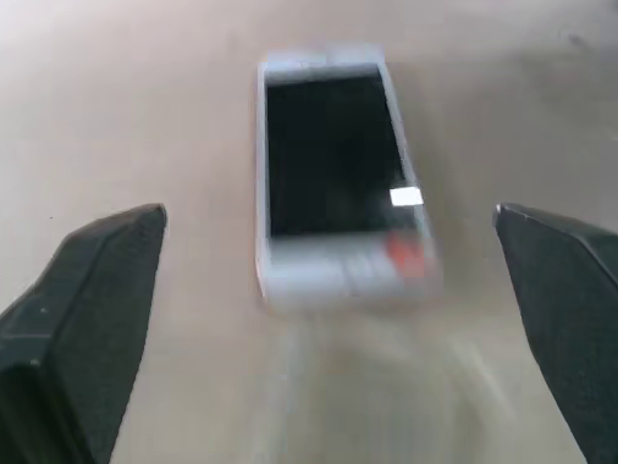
### How wide is the white smartphone from the gripper's point of view?
a) 3.0 cm
b) 5.5 cm
c) 1.6 cm
d) 0.9 cm
b) 5.5 cm

### i need the depth for the white smartphone
a) 25.7 cm
b) 9.5 cm
c) 15.6 cm
c) 15.6 cm

